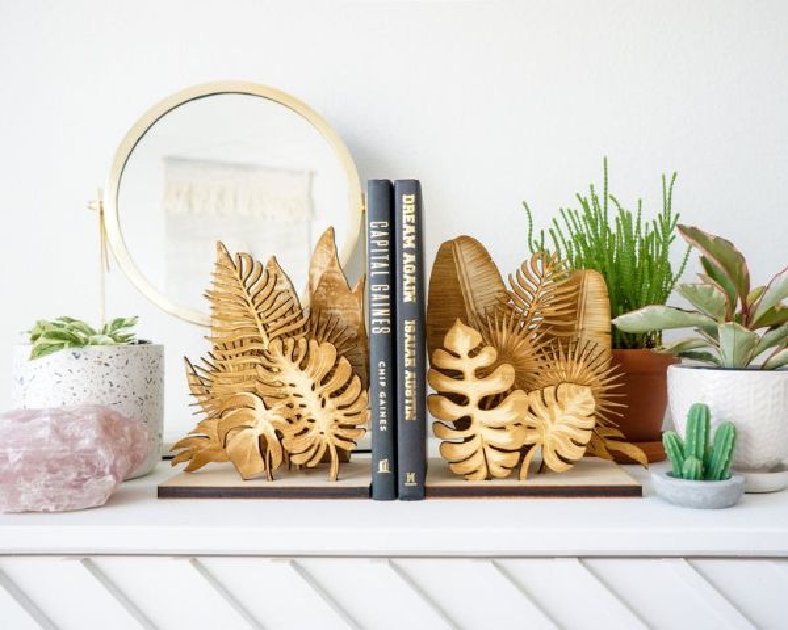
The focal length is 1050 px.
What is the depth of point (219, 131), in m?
0.99
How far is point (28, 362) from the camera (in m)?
0.80
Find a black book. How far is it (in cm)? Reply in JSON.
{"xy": [410, 340], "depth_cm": 73.9}
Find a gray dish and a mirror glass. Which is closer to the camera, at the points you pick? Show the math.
Gray dish: pixel (699, 491), depth ~ 70.6 cm
Mirror glass: pixel (230, 193), depth ~ 99.1 cm
Compare the depths: 70.6 < 99.1
Answer: gray dish
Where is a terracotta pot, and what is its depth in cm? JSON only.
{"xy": [644, 399], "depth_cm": 84.4}
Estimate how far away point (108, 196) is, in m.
0.99
